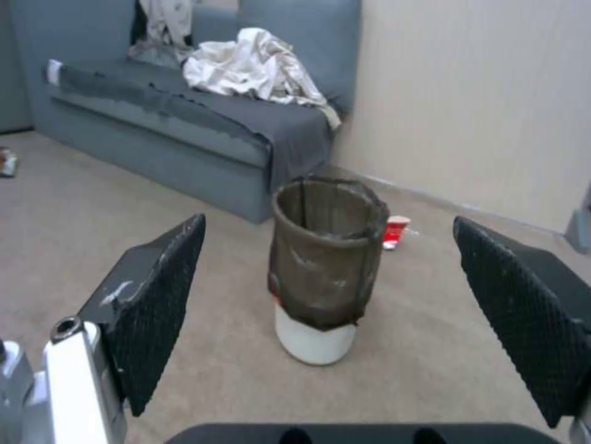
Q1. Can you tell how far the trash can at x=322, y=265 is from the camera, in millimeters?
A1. approximately 537 millimeters

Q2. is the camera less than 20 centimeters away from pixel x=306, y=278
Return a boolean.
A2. false

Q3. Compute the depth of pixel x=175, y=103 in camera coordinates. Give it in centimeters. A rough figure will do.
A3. approximately 110 centimeters

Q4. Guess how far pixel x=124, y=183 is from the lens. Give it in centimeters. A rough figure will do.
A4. approximately 121 centimeters

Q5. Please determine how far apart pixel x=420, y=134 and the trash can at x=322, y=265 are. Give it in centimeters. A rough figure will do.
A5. approximately 118 centimeters

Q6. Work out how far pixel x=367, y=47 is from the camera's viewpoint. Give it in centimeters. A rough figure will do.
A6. approximately 148 centimeters

